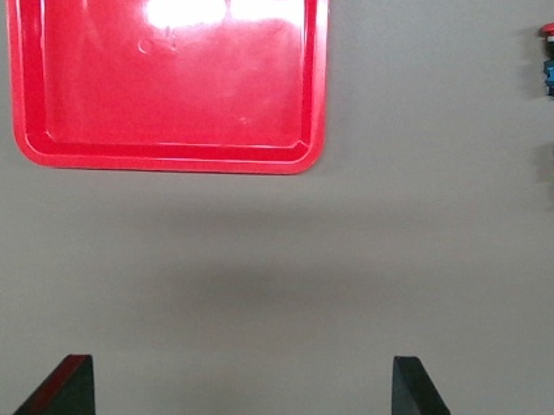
Let me know the depth of the red tray at (168, 38). -> 54.2 cm
how about the surface at (9, 66), is it farther than 99 cm from the camera
Answer yes or no. -> no
How far is the surface at (242, 155) from where the picture was taken? -> 55.9 cm
Give the 3D distance separating the surface at (9, 66) and the red tray at (168, 38). -> 17.9 cm
